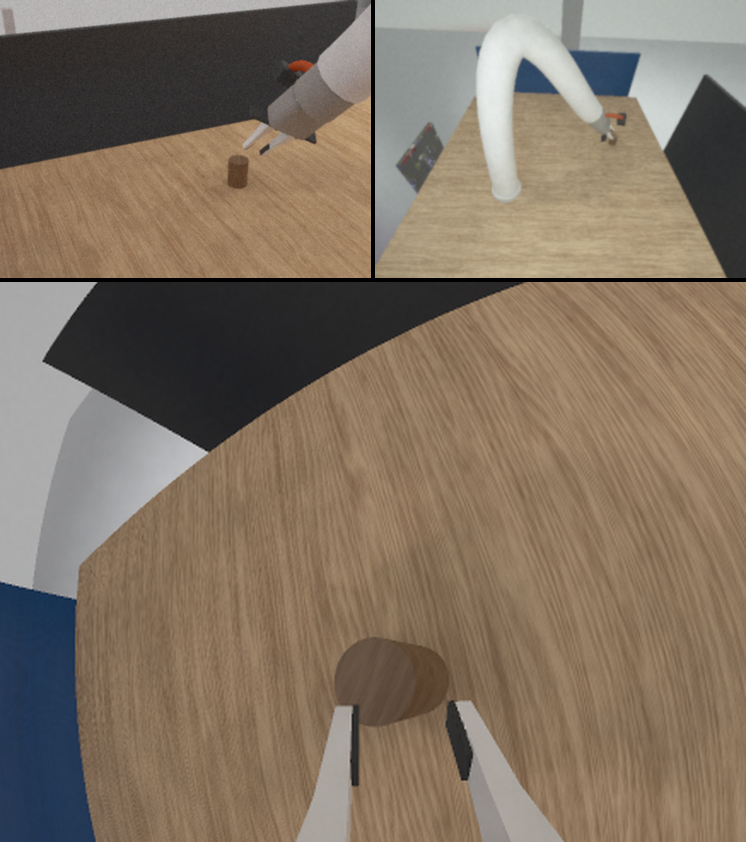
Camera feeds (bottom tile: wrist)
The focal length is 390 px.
**Estimate the camera's range to the cylinder at [390, 680]. Tell me briefly.**
I'd estimate 12.1 cm.

**How far does the camera sit from the spot at pixel [319, 557]? Tell me briefly.**
It's roughly 19.9 cm from the lens.

**distance camera the spot at pixel [386, 713]
Tell me briefly.**
Maybe 11.8 cm.

**Is the spot at pixel [736, 598] less than 6 cm out from the lens?**
No

**nearer the camera? the spot at pixel [648, 678] or the spot at pixel [533, 433]
Tell me briefly.**
The spot at pixel [648, 678] is the nearer one.

**closest to cam between the spot at pixel [369, 446] and the spot at pixel [436, 586]? Tell me briefly.**
The spot at pixel [436, 586], by the look of it.

**Checking: how far is the spot at pixel [736, 598] from the spot at pixel [386, 713]? Tell me briefly.**
About 14.6 cm, straight-line.

